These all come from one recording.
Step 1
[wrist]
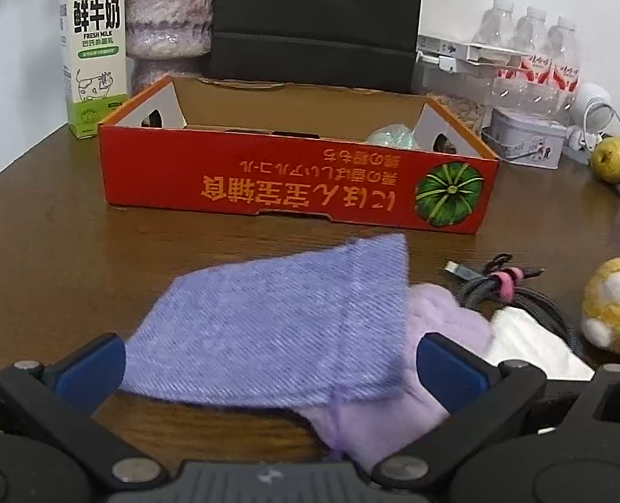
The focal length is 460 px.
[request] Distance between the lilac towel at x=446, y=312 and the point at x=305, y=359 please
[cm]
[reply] 7.1 centimeters
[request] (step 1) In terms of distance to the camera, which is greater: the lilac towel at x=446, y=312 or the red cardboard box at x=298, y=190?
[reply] the red cardboard box
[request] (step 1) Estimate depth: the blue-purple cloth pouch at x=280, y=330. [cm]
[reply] 19.8 centimeters
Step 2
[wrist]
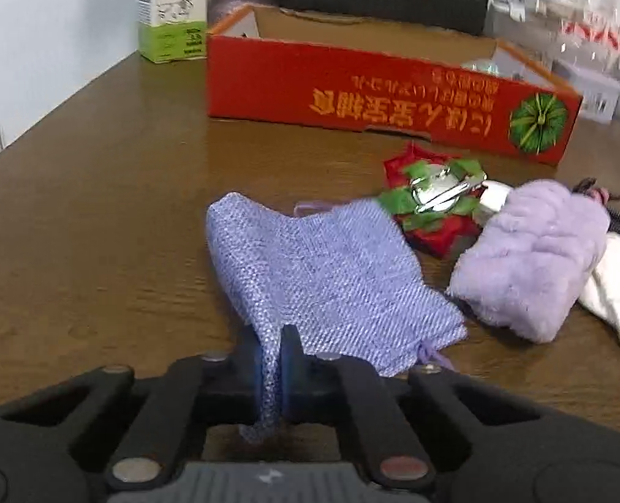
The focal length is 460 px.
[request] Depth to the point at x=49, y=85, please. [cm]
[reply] 67.1 centimeters
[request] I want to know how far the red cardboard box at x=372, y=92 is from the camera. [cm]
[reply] 34.2 centimeters
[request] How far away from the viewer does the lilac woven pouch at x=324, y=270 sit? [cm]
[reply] 18.5 centimeters
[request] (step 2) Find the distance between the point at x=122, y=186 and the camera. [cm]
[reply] 26.5 centimeters
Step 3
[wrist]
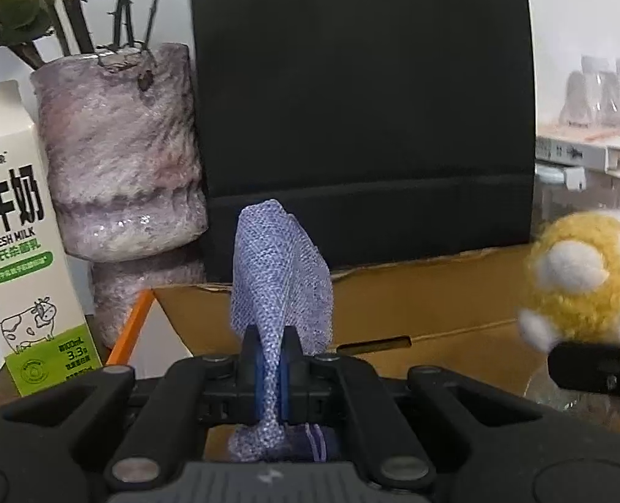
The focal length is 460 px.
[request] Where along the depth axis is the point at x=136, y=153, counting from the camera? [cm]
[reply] 28.0 centimeters
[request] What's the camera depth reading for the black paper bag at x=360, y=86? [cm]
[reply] 29.9 centimeters
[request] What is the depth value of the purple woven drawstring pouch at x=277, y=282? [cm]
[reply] 15.4 centimeters
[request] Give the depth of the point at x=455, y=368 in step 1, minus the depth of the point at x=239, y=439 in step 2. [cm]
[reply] -2.6 centimeters
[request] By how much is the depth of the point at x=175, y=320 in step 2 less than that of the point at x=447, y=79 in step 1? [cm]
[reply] 36.2 centimeters
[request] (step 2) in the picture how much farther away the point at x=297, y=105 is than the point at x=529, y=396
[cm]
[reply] 18.4 centimeters
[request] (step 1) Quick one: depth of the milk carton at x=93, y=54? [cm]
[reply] 45.6 centimeters
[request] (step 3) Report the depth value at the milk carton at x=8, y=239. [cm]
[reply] 25.3 centimeters
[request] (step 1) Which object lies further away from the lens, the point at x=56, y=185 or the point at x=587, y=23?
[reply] the point at x=587, y=23
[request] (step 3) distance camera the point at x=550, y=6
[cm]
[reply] 39.3 centimeters
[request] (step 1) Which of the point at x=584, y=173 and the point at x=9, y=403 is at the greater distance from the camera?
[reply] the point at x=584, y=173
